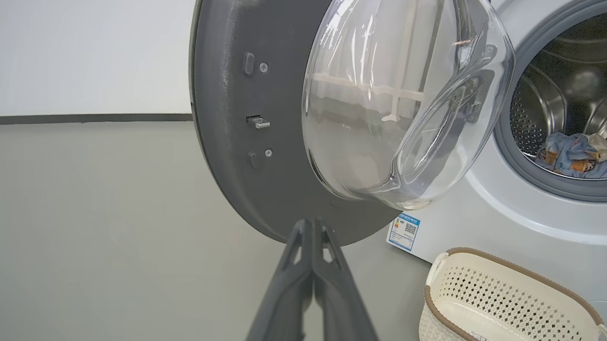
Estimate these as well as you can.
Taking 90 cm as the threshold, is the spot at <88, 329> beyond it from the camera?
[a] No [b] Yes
[a]
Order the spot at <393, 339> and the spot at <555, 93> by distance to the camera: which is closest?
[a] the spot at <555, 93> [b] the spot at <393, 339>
[b]
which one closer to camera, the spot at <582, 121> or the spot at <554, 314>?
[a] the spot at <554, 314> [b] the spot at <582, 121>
[a]
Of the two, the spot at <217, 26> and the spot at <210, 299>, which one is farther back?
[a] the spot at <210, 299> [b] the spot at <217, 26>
[a]
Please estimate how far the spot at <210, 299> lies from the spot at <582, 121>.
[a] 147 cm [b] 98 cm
[b]
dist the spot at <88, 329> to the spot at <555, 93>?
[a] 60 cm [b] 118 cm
[b]
